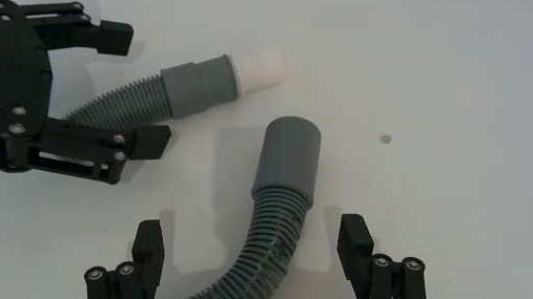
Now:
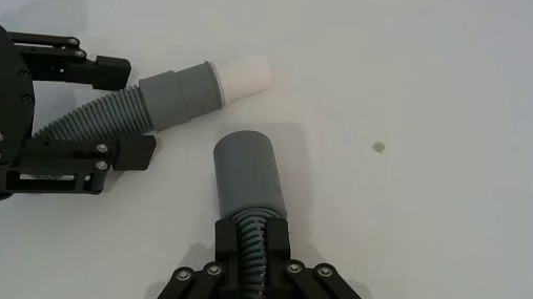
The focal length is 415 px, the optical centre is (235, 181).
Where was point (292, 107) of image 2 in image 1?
[302, 101]
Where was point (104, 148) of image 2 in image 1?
[121, 138]
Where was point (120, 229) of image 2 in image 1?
[137, 215]
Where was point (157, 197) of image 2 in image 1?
[172, 185]
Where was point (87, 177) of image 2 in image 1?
[105, 166]
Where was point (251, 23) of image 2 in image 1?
[262, 21]
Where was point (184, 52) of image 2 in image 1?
[197, 48]
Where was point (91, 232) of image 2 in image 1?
[109, 218]
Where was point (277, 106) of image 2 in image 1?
[287, 100]
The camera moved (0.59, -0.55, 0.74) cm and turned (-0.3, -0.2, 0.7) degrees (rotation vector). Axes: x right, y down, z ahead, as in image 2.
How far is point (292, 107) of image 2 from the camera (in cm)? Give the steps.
In image 1: (302, 101)
Lens distortion: small
Without the rotation = (302, 101) rotated by (0.3, 0.2, -0.7) degrees = (303, 98)
Shift in x = 303 − 292 = 11 px
Pixels from centre = 303 − 235 = 68 px
Depth = (focal length × move right − pixels from centre × move ahead) / shift = (415 × 0.59 − 68 × 0.74) / 11 = (244.85 − 50.32) / 11 = 194.53 / 11 = 17.7 cm
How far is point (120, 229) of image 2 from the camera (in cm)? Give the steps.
In image 1: (137, 215)
Lens distortion: small
Without the rotation = (137, 215) rotated by (0.3, 0.2, -0.7) degrees = (139, 214)
Shift in x = 139 − 120 = 19 px
Pixels from centre = 139 − 235 = -96 px
Depth = (focal length × move right − pixels from centre × move ahead) / shift = (415 × 0.59 − (-96) × 0.74) / 19 = (244.85 − (-71.04)) / 19 = 315.89 / 19 = 16.6 cm
